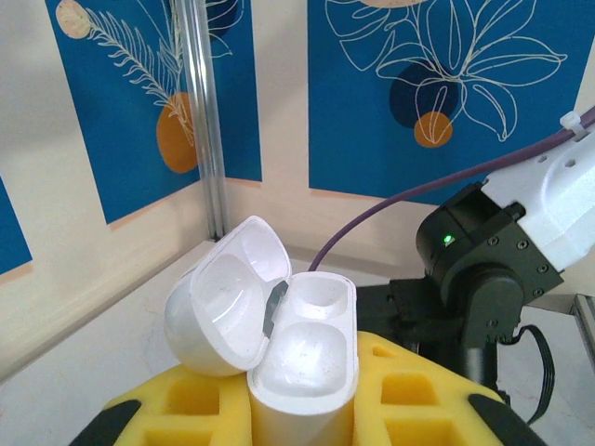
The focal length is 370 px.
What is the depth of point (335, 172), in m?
0.721
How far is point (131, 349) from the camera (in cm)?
52.8
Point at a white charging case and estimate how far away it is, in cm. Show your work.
Location: (240, 315)
Edges: (205, 259), (346, 404)
Apparent span = sqrt((346 - 205)**2 + (404 - 259)**2) = 202 px
True span ~ 3.8 cm
Depth = focal length * true span / apparent span = 370 * 3.8 / 202 = 7.0 cm
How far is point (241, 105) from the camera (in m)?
0.753
